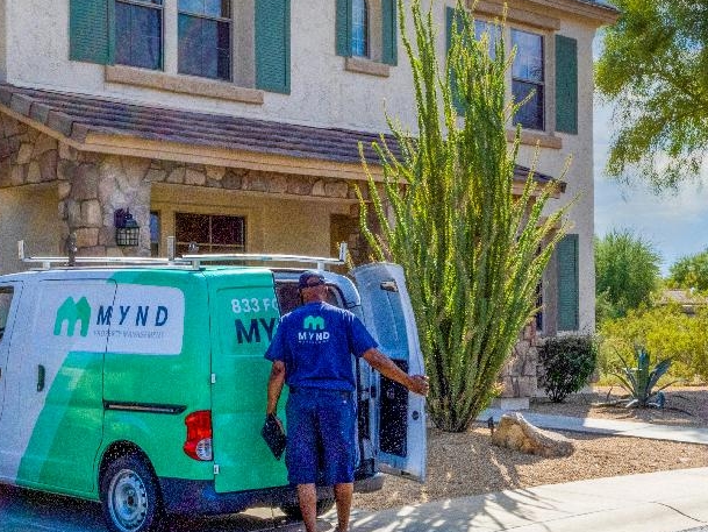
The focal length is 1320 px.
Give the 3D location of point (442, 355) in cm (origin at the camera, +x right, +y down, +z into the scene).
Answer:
(88, 89, 1332)

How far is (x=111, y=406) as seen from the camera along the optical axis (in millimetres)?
9249

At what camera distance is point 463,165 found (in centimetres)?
1328

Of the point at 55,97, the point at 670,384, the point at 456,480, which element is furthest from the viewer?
the point at 670,384

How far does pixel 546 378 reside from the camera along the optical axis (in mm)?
19364

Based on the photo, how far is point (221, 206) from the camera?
17408mm

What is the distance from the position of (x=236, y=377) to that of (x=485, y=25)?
1217cm

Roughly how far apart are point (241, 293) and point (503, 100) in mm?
5350

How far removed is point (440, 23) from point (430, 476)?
30.9 ft

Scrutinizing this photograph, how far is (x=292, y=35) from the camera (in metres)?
17.3

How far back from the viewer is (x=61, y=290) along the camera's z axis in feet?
32.5

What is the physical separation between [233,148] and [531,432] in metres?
4.31

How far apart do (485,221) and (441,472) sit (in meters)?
2.75

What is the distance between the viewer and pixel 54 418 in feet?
31.9

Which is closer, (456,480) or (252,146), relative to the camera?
(456,480)

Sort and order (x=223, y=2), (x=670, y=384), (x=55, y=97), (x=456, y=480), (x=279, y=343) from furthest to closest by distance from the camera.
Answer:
(x=670, y=384) → (x=223, y=2) → (x=55, y=97) → (x=456, y=480) → (x=279, y=343)

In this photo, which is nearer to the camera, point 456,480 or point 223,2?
point 456,480

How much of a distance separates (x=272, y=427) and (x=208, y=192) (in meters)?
8.40

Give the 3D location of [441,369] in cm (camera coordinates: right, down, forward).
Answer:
(87, 103, 1336)

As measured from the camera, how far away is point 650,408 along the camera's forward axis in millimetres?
18003

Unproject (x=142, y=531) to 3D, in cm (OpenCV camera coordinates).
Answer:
(-143, 179, 899)

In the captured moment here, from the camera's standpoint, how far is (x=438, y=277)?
13286mm

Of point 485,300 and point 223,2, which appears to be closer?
point 485,300
